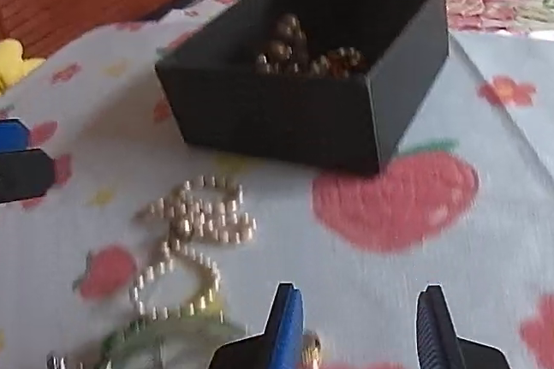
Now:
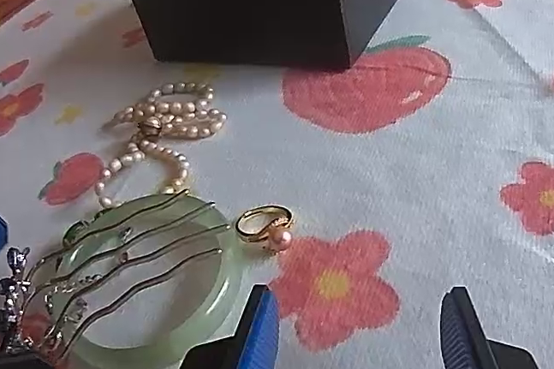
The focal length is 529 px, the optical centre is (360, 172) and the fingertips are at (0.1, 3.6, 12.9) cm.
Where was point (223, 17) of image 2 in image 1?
[255, 118]
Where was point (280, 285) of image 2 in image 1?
out of view
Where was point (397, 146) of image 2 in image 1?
[423, 271]
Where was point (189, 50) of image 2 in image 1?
[220, 141]
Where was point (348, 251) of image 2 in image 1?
out of view
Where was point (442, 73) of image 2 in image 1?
[469, 186]
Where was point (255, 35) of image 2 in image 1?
[287, 138]
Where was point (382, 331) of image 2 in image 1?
out of view
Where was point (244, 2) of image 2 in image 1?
[276, 105]
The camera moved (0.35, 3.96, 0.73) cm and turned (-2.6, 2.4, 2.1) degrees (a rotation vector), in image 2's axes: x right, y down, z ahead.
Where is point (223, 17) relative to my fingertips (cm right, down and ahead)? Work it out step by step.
Same point in image 1: (255, 118)
Lens distortion: too large to triangulate
Depth by eye ~ 25.0 cm
Right of the camera ~ -6.9 cm
Down from the camera ~ -7.7 cm
Offset = (right, down, depth) - fingertips = (-6.9, -7.7, 25.0) - (0.1, 3.6, 12.9) = (-7.0, -11.3, 12.1) cm
Is that point where the fingertips would close? no
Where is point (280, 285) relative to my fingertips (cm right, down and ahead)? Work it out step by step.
Same point in image 1: out of view, so can't triangulate
Depth by eye ~ 16.3 cm
Right of the camera = (x - centre x) * depth / focal length = (280 - 360) * 16.3 / 529 = -2.5 cm
Down from the camera = (y - centre y) * depth / focal length = (285 - 172) * 16.3 / 529 = 3.5 cm
Offset = (right, down, depth) - fingertips = (-2.5, 3.5, 16.3) - (0.1, 3.6, 12.9) = (-2.6, -0.1, 3.4) cm
Is that point where the fingertips would close? no
